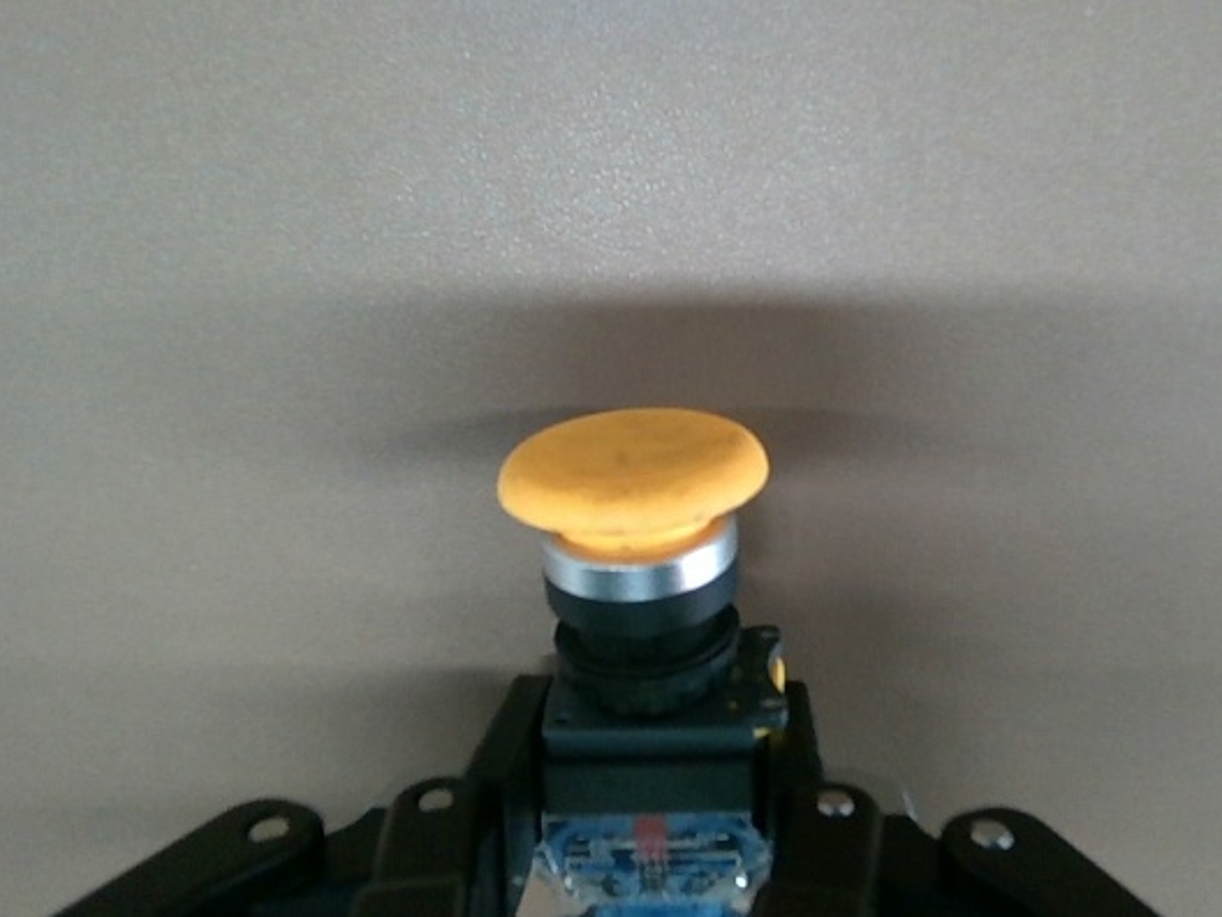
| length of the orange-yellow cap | 38 mm. |
